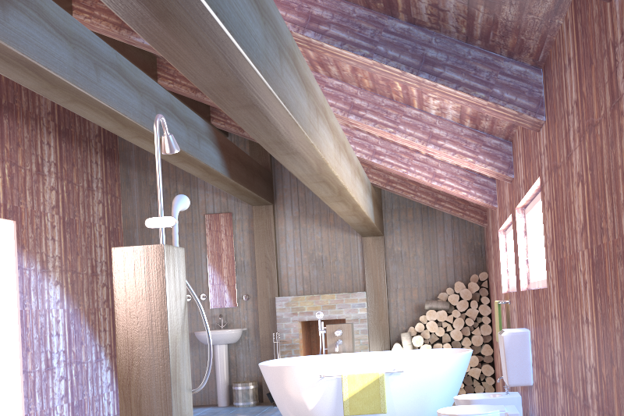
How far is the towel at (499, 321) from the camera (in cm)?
598.3
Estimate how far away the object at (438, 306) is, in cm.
825.4
